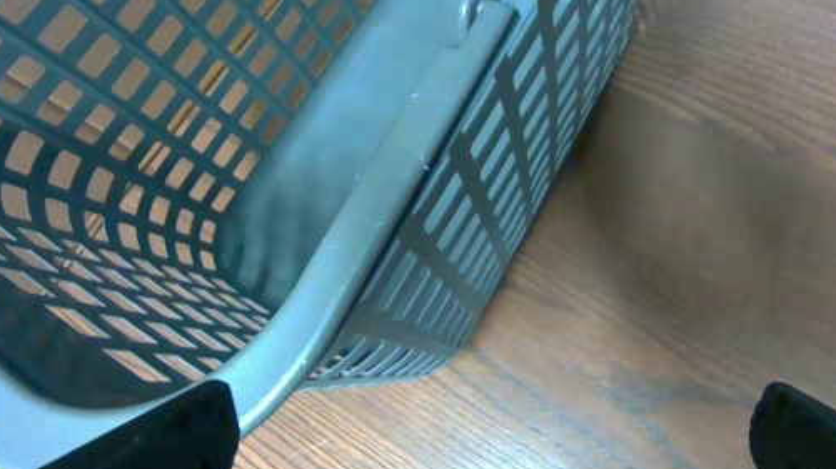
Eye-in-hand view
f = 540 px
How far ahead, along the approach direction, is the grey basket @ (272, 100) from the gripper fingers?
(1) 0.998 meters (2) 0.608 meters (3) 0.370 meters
3
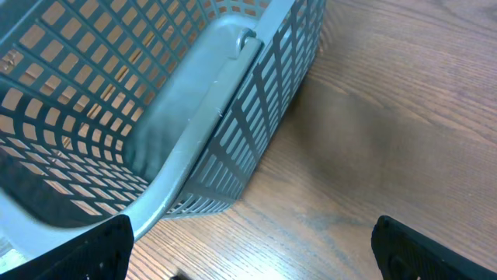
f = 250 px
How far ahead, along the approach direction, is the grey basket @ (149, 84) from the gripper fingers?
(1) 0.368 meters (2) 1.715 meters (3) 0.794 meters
1
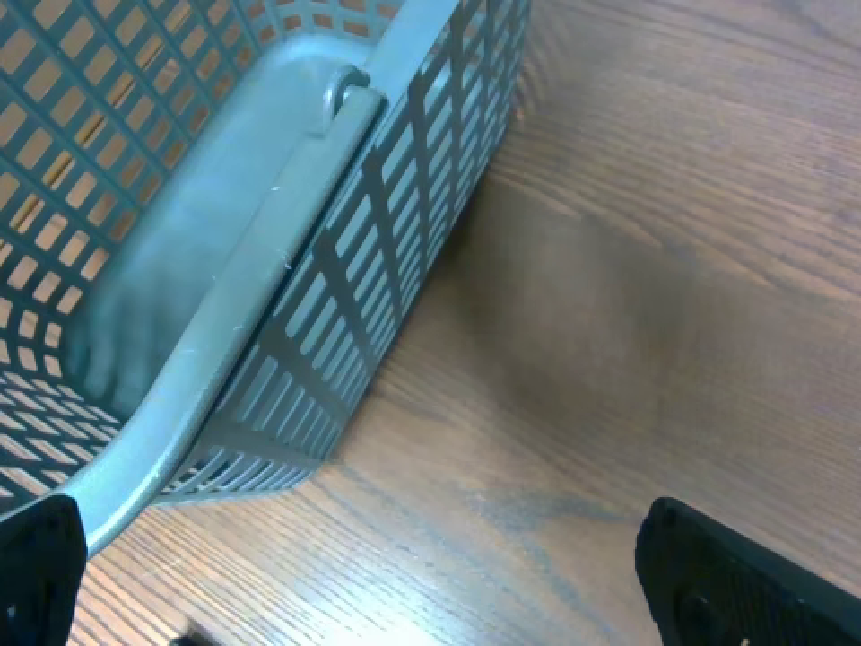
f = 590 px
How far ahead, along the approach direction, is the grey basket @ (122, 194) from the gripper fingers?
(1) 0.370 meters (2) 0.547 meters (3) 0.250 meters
1
